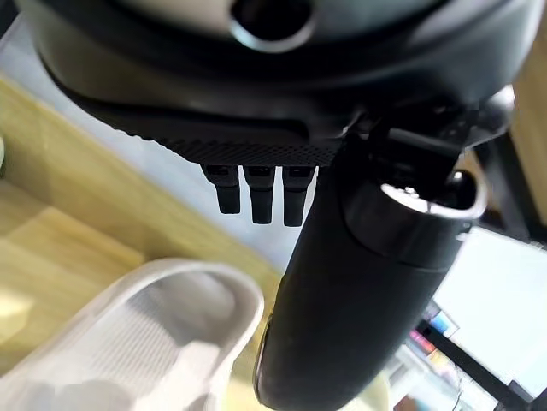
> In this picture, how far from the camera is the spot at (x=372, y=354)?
6.4 cm
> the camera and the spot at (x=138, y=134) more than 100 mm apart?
no
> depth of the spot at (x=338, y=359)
6.6 cm
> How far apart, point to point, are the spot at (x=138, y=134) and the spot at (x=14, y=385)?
13.5 cm
